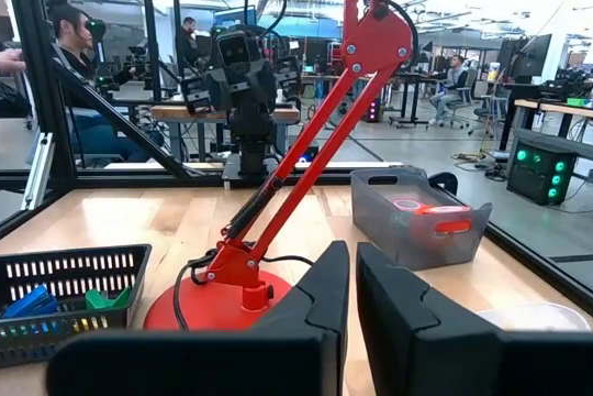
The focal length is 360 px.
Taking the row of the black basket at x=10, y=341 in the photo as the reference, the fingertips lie above it.
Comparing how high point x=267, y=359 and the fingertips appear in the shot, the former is lower.
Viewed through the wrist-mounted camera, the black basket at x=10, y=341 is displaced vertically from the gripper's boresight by 151mm down.
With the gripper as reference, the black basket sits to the left.
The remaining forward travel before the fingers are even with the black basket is 128mm.
